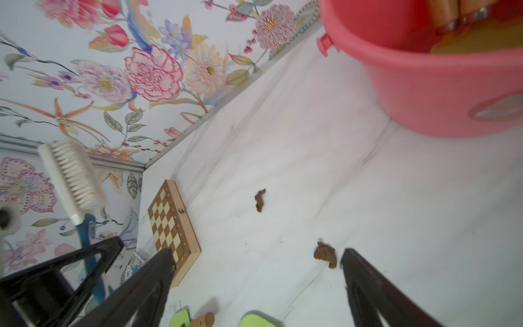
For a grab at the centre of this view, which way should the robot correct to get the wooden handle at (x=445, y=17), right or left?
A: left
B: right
B: right
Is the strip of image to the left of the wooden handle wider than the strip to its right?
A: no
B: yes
B: yes
